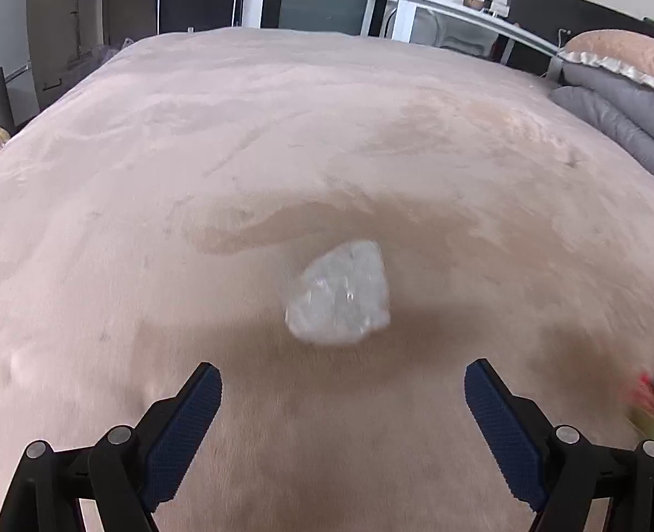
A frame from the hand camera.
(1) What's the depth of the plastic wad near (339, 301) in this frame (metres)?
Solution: 0.156 m
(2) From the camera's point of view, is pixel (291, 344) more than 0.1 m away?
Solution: Yes
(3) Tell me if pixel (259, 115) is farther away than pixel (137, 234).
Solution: Yes
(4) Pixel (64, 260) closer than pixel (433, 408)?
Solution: No
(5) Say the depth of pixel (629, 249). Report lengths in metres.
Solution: 0.305 m
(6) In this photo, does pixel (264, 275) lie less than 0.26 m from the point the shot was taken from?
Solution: Yes
